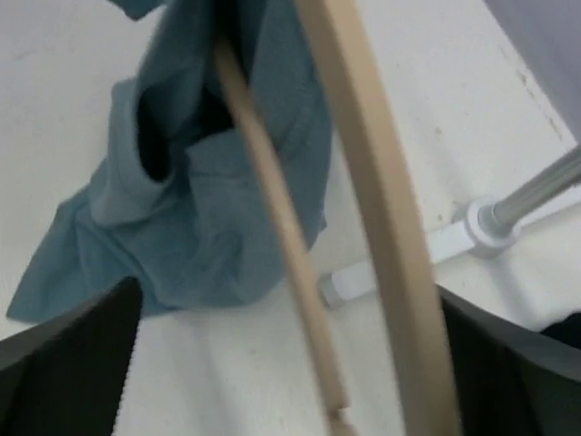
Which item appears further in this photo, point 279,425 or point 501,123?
point 501,123

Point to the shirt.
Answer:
(206,213)

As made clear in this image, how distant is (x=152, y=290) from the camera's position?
0.404 meters

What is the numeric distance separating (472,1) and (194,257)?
1.748 feet

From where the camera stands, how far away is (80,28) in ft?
1.786

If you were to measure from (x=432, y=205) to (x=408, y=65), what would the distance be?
0.189 meters

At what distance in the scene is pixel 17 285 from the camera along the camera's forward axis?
0.413 metres

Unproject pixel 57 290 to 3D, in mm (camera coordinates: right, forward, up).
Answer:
(-203, 413, -63)

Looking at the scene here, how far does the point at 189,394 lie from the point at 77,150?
26.4 centimetres

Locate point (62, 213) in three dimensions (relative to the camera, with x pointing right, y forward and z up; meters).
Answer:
(-0.210, 0.437, 0.005)

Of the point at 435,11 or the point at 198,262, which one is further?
the point at 435,11

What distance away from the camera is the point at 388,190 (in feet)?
0.261

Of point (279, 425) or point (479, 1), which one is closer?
point (279, 425)

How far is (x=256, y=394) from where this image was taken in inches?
15.94

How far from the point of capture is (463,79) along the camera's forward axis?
1.934 feet

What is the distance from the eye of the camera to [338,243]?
474 mm

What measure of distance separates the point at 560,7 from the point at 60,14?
60.1 cm

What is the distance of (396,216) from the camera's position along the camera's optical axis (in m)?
0.080
